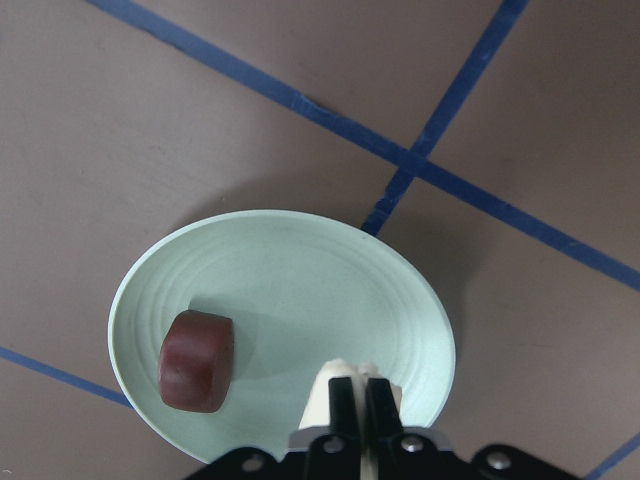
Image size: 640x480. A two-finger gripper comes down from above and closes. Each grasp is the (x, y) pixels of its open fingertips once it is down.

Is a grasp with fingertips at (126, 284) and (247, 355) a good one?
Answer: No

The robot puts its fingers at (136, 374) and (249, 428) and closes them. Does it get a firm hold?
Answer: No

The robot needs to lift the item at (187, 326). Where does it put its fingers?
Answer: [[154, 339], [253, 359]]

